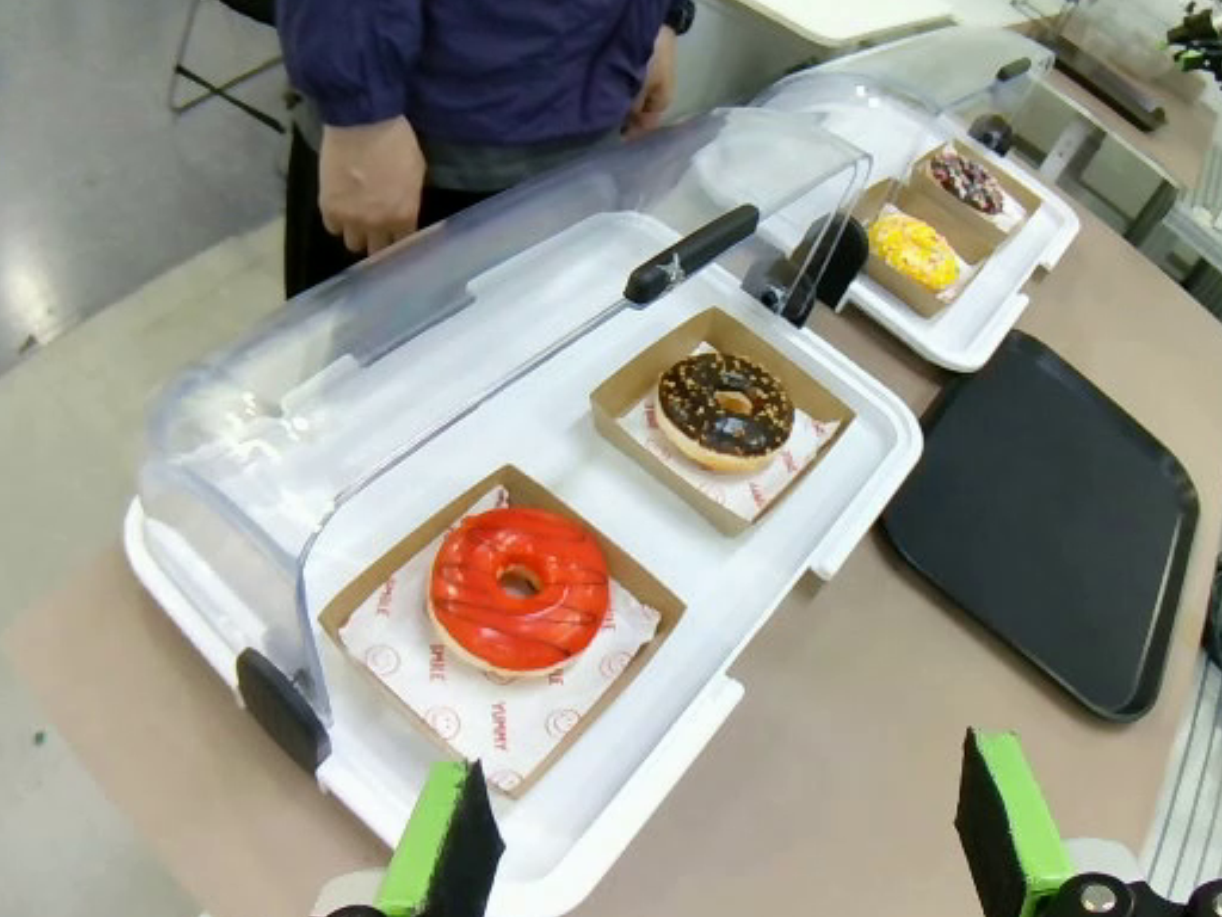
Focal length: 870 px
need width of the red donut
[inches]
3.6 inches
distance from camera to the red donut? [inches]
17.4 inches
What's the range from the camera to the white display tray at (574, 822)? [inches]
15.8 inches
